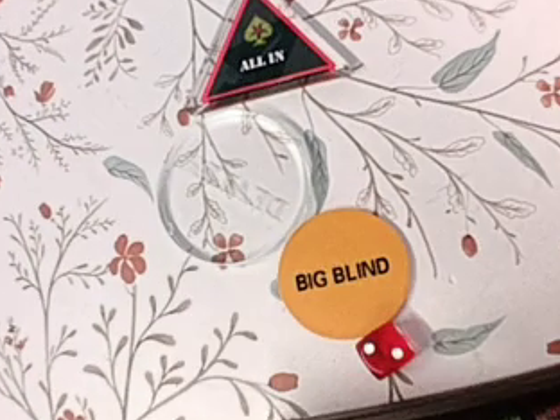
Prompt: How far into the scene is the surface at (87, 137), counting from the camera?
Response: 26.9 cm

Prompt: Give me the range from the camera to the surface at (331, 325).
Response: 22.0 cm

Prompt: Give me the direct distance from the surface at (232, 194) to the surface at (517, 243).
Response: 11.0 cm

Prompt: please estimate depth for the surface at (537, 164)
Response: 21.4 cm

